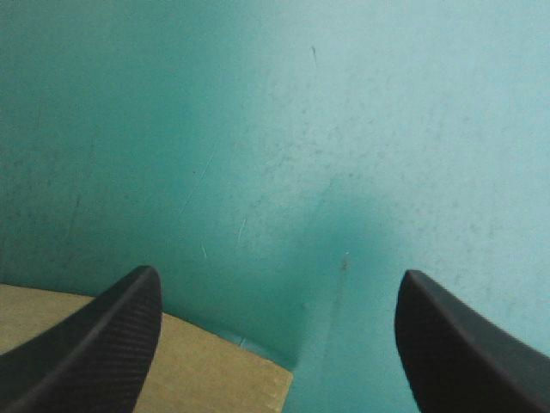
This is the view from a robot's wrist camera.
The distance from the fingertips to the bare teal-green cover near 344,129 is 17.6 cm.
